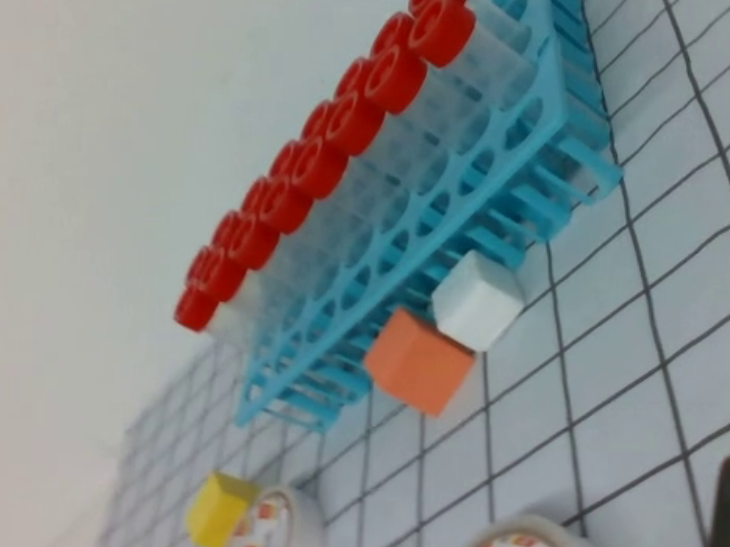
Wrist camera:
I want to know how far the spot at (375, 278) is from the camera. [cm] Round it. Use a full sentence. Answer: The spot at (375, 278) has a depth from the camera of 47 centimetres.
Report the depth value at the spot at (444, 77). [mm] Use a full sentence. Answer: From the viewpoint of this photo, the spot at (444, 77) is 430 millimetres away.
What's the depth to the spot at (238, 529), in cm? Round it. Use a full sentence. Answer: From the lens, the spot at (238, 529) is about 54 centimetres away.
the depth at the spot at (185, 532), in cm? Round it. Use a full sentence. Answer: The spot at (185, 532) is at a depth of 66 centimetres.
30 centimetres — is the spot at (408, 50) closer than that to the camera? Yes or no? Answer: No
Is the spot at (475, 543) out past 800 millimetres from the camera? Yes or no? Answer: No
